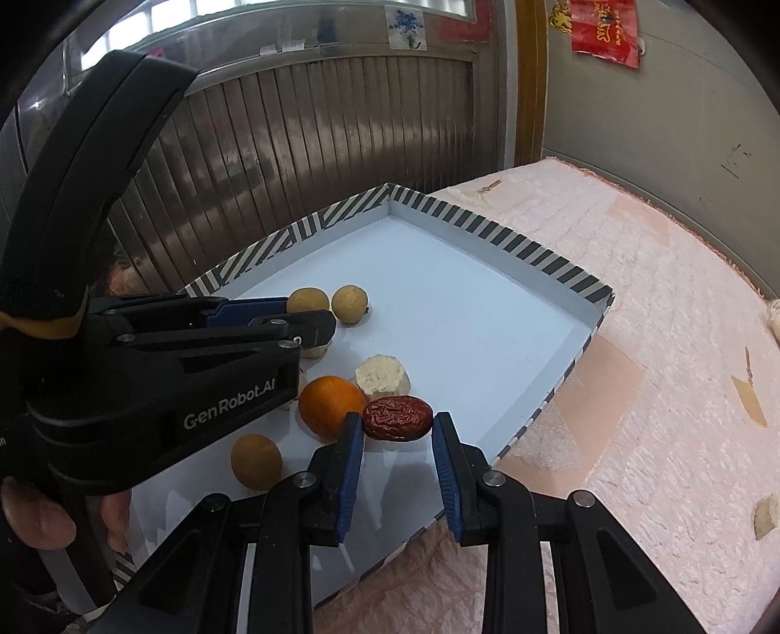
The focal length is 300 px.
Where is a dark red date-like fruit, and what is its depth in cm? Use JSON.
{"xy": [399, 419], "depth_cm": 11.7}
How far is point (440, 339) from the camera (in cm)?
18.3
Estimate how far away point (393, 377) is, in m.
0.149
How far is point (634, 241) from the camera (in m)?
0.253
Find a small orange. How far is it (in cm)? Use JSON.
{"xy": [326, 399], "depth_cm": 13.0}
